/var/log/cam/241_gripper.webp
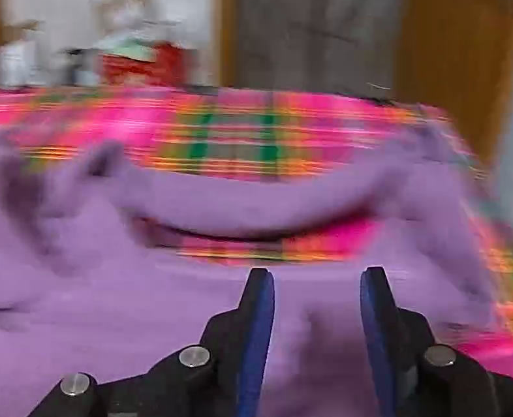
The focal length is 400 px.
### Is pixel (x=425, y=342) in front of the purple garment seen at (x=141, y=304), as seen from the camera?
Yes

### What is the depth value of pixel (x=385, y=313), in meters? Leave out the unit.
0.094

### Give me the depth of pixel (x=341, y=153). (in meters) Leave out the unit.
0.402

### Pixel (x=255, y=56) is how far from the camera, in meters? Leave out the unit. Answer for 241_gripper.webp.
1.796

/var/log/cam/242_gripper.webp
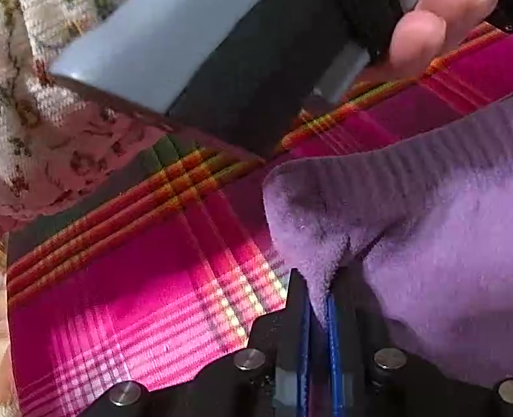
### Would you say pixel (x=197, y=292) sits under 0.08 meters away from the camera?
No

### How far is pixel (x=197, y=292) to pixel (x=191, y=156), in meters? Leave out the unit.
0.075

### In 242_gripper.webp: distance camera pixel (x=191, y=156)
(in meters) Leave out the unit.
0.200

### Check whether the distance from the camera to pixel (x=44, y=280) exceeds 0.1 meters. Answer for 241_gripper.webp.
Yes

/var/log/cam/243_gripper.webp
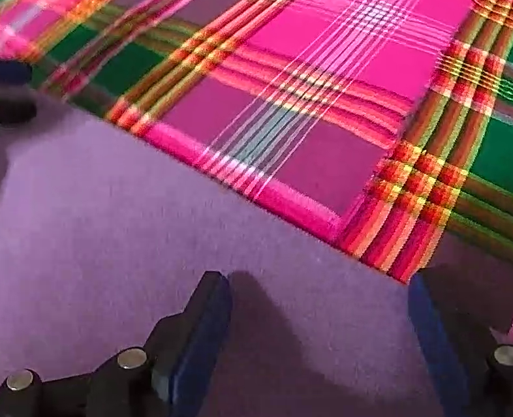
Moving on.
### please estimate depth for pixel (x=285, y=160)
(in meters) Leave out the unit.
0.162

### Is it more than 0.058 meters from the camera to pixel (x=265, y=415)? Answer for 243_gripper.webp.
Yes

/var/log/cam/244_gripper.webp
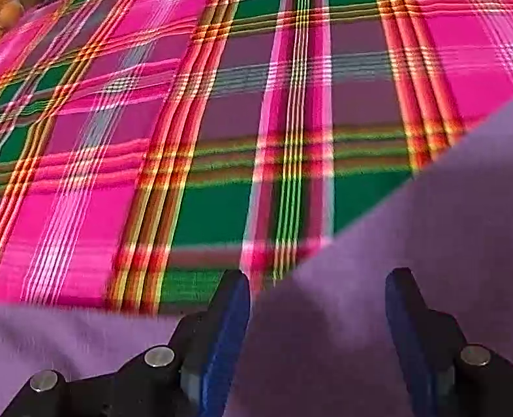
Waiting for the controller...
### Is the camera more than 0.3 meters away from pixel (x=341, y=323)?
No

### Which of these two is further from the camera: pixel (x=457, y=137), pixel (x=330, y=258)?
pixel (x=457, y=137)

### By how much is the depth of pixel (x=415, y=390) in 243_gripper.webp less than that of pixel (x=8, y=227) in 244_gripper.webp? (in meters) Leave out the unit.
0.130

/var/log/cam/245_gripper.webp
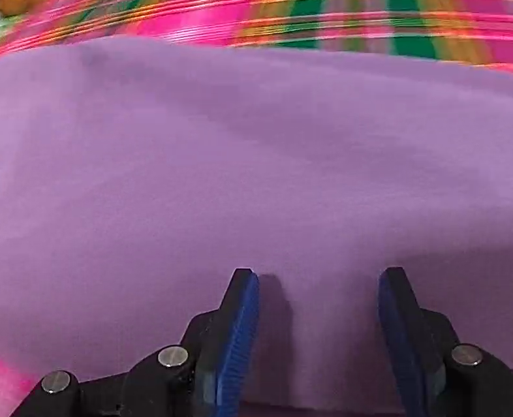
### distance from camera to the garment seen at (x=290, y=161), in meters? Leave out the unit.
0.165

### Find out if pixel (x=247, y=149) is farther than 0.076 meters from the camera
Yes

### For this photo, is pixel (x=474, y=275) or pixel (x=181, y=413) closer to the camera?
pixel (x=181, y=413)

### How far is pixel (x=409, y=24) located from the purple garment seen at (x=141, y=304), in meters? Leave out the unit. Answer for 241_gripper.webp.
1.717

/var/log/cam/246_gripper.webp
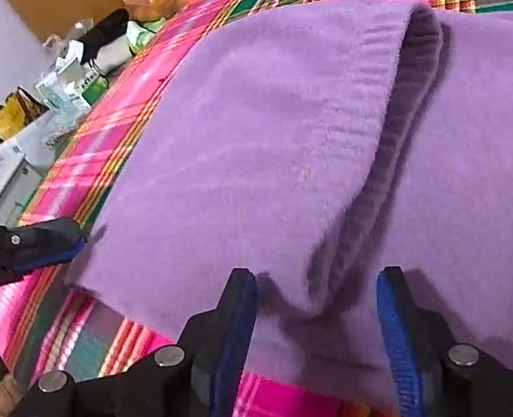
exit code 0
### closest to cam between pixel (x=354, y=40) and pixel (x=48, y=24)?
pixel (x=354, y=40)

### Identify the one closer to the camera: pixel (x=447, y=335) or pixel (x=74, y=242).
pixel (x=447, y=335)

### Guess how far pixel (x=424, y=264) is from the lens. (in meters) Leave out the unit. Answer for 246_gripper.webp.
0.125

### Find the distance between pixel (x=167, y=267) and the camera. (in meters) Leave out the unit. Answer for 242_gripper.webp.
0.165

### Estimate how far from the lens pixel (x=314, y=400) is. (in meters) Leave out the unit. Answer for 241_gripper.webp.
0.164

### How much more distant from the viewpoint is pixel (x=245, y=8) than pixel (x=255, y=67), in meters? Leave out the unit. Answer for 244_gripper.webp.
0.050

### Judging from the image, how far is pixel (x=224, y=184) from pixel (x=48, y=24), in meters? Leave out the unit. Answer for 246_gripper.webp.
1.875

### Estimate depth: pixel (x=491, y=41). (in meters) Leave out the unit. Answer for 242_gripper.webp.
0.198

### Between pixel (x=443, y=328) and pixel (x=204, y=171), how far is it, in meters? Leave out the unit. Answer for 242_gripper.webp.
0.129

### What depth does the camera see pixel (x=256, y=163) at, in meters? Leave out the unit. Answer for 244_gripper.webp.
0.200

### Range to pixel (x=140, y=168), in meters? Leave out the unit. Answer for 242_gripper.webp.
0.206

